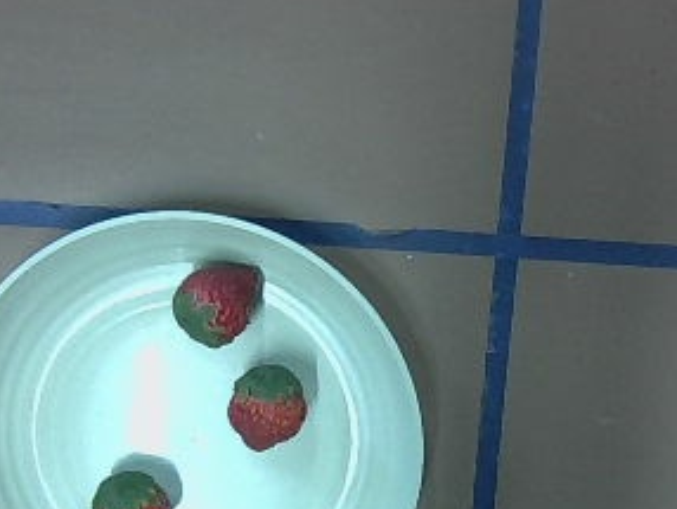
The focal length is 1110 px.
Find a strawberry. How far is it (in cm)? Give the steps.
Location: (216, 301)
Opposite edges: (187, 331), (252, 266)
Size in pixels = sqrt((252 - 187)^2 + (331 - 266)^2) = 92 px
Physical size: about 3.7 cm
Distance = focal length * physical size / size in pixels = 1110 * 3.7 / 92 = 44.6 cm
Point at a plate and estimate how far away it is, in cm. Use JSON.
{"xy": [74, 384], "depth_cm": 46.7}
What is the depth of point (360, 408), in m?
0.470
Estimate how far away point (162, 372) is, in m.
0.469
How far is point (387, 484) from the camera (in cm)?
47.2
